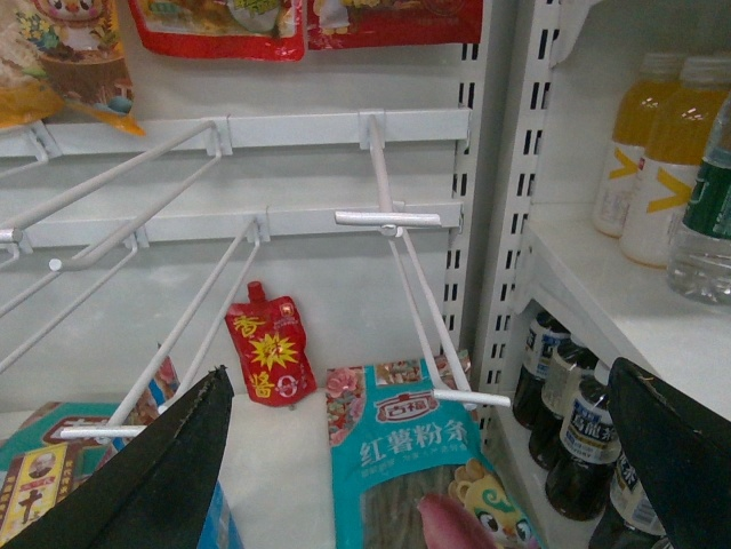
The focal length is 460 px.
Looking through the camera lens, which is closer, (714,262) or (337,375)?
(714,262)

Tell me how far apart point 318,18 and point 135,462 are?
40.3cm

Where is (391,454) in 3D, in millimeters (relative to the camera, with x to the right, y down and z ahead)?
(17, 182, 501)

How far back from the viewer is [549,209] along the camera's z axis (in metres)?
0.55

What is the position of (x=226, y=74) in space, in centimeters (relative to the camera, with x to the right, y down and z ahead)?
(-14.3, -20.4, 43.9)

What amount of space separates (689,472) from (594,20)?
49.9 centimetres

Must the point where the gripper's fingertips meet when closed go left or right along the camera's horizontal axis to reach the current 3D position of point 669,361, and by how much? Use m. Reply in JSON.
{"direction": "right", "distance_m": 0.204}

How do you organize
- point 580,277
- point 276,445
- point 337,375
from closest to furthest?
point 580,277
point 276,445
point 337,375

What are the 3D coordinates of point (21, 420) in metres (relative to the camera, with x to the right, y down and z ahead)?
(-0.469, 0.177, 0.607)

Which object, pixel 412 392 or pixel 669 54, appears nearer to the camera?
pixel 669 54

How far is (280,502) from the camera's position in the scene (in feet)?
1.63

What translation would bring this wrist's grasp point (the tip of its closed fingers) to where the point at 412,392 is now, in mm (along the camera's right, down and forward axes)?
(39, 112, 486)

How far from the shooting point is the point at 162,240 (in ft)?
1.68

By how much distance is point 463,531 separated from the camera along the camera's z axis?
415mm

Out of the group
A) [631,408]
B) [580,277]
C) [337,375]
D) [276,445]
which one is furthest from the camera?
[337,375]

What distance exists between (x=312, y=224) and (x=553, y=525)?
0.44 m

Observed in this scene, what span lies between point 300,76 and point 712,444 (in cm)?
45.6

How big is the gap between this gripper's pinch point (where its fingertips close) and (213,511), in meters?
0.38

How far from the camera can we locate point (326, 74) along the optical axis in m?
0.45

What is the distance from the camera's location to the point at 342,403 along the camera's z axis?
0.60 meters

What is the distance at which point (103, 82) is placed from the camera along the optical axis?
38.3 centimetres

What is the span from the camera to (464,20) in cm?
38.6

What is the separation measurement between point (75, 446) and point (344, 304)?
1.069 feet

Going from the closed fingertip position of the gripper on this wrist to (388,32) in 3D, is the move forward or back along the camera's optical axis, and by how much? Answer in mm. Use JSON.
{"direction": "forward", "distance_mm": 291}

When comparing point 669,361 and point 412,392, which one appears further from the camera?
point 412,392

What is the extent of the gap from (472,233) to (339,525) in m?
0.37

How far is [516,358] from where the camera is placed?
2.101ft
